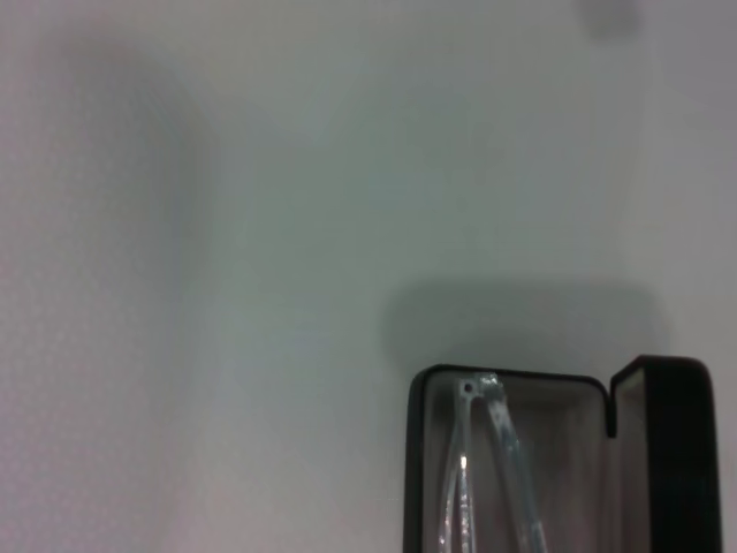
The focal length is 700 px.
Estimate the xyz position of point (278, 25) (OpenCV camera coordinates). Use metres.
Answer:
(-0.035, -0.090, 0.250)

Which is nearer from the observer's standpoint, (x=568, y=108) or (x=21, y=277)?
(x=21, y=277)

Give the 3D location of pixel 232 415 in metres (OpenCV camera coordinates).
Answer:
(-0.046, 0.044, 0.224)

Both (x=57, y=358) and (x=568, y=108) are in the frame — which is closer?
(x=57, y=358)

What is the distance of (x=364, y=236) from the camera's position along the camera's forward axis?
0.243 m

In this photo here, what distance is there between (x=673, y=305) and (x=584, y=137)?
0.236 ft

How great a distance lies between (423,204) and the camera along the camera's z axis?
0.819 ft

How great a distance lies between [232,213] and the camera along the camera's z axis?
23.4cm

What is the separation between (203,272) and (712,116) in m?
0.212

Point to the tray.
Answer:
(413,462)

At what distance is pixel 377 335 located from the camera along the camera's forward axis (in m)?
0.238

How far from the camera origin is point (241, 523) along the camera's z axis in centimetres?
21.9

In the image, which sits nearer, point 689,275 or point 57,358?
point 57,358

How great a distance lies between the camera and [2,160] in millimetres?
219

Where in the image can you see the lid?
(674, 462)

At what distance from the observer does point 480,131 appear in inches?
10.24

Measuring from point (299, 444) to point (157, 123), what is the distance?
0.116m

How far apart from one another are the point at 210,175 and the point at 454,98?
9.4cm

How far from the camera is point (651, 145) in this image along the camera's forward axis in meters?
0.277
